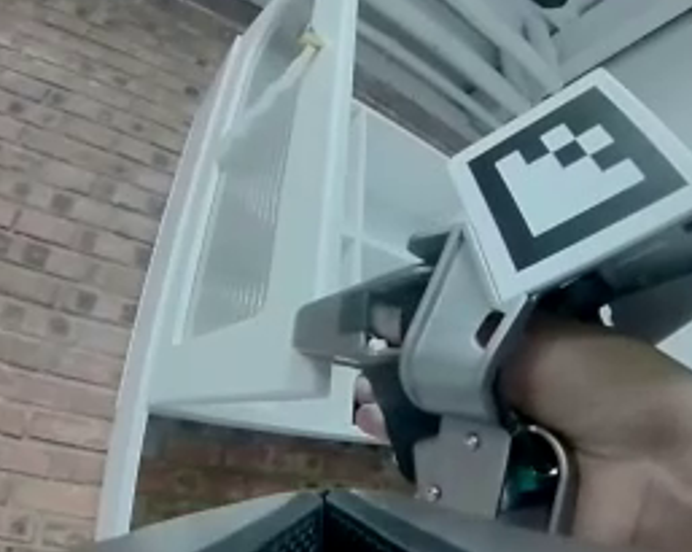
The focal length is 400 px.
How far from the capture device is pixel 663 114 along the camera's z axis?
1.268 metres

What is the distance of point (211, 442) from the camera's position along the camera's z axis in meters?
0.724

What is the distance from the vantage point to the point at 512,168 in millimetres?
122

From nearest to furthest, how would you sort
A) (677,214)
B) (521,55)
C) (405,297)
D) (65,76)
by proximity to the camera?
(677,214)
(405,297)
(65,76)
(521,55)

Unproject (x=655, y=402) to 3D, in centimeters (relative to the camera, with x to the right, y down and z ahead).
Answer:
(8.6, 3.4, 9.6)

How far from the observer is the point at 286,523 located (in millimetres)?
85

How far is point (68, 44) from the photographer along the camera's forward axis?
78.5cm

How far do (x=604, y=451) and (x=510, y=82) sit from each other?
168.7cm

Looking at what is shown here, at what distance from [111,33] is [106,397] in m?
0.888

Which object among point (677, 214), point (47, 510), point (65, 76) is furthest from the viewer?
point (65, 76)

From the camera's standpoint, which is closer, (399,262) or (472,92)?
(399,262)

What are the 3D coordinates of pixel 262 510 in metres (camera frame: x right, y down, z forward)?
(-0.020, 0.058, 0.090)

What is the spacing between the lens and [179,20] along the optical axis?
101.3 centimetres

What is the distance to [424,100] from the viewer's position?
163.1cm

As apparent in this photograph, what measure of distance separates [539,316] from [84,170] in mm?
890

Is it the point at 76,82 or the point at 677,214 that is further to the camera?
the point at 76,82

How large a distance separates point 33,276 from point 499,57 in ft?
5.590

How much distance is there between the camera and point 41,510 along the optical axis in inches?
20.19

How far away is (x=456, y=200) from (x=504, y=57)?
0.846 meters

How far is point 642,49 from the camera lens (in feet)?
4.502

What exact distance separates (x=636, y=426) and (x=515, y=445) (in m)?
0.035

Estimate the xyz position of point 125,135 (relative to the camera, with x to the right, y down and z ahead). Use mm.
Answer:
(-487, -319, 815)

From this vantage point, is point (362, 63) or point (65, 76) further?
point (362, 63)
